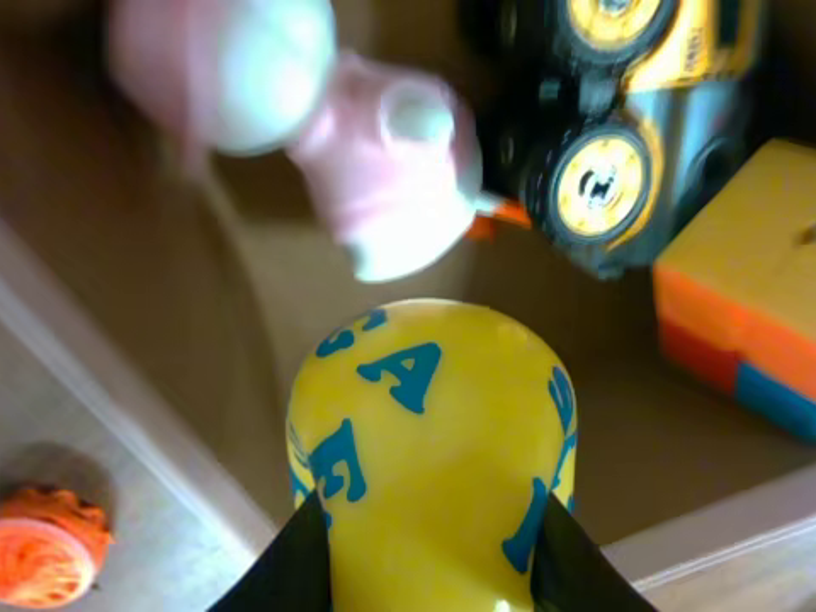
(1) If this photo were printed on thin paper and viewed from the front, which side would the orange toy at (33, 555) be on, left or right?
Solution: Left.
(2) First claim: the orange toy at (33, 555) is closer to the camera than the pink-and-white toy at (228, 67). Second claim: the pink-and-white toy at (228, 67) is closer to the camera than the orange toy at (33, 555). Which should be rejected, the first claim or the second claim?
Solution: The first claim.
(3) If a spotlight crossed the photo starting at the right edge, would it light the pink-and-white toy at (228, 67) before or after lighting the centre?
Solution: After.
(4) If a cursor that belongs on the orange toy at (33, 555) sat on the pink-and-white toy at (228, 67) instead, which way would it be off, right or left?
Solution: Right.
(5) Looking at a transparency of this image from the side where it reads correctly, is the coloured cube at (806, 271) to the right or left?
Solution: Right.
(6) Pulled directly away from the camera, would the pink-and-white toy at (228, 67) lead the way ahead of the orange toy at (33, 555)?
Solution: No.
